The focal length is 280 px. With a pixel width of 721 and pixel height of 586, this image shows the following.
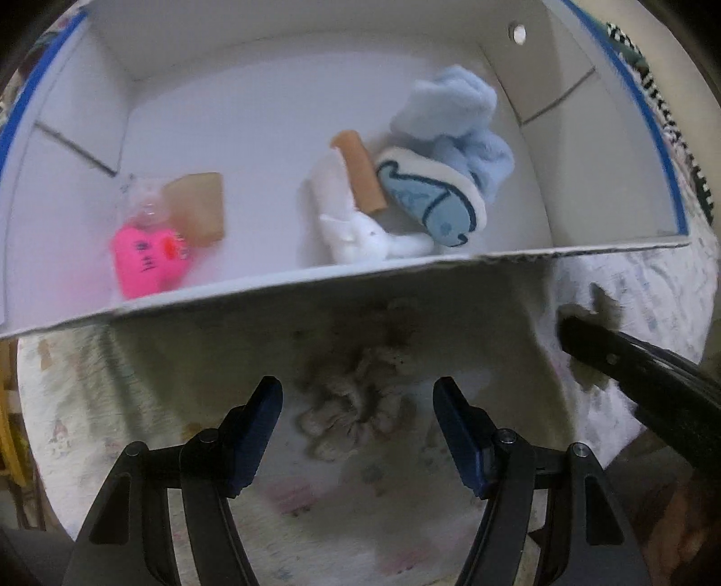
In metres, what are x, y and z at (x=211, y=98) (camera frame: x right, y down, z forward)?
(-0.105, -0.150, 0.137)

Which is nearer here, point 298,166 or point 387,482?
point 387,482

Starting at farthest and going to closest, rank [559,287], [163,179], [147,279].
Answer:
1. [559,287]
2. [163,179]
3. [147,279]

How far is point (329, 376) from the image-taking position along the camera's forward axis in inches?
5.18

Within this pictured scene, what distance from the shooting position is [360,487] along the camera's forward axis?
120mm

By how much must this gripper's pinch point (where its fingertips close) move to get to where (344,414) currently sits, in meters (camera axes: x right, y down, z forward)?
(-0.006, 0.017, -0.003)

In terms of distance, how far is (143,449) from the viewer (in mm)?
60

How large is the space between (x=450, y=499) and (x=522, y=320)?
0.114 metres

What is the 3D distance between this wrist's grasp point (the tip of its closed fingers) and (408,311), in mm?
43

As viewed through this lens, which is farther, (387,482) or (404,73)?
(404,73)

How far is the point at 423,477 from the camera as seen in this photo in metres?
0.124

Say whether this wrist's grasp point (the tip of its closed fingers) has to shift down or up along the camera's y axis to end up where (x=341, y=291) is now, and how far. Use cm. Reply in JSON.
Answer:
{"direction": "up", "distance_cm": 4.3}

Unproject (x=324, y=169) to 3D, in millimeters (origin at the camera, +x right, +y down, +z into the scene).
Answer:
(-18, -74, 136)

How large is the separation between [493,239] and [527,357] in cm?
7.8

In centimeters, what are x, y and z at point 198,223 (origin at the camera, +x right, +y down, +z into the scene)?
(-8.5, -4.5, 12.7)

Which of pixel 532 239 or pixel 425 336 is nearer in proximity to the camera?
pixel 425 336

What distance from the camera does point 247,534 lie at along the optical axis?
0.347ft

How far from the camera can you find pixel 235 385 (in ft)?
0.422

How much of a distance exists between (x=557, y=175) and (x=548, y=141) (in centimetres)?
2.8

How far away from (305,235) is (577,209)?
18.6 centimetres

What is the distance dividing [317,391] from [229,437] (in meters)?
0.063

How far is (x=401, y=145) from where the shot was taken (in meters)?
0.137

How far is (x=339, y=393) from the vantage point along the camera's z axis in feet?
0.423

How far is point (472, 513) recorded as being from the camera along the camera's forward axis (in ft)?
0.392

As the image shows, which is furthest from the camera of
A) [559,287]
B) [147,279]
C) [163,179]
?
[559,287]

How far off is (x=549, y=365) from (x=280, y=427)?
16.4cm

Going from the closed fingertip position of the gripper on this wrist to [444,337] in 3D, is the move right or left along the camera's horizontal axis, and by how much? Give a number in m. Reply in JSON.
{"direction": "right", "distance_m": 0.046}
